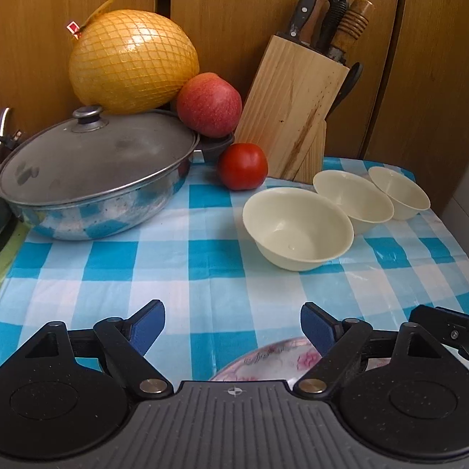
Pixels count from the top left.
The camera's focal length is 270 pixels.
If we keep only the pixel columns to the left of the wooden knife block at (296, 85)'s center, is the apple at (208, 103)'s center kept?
yes
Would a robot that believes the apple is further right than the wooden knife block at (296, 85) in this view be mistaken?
yes
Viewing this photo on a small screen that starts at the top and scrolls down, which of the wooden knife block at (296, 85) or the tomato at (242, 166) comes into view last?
the tomato
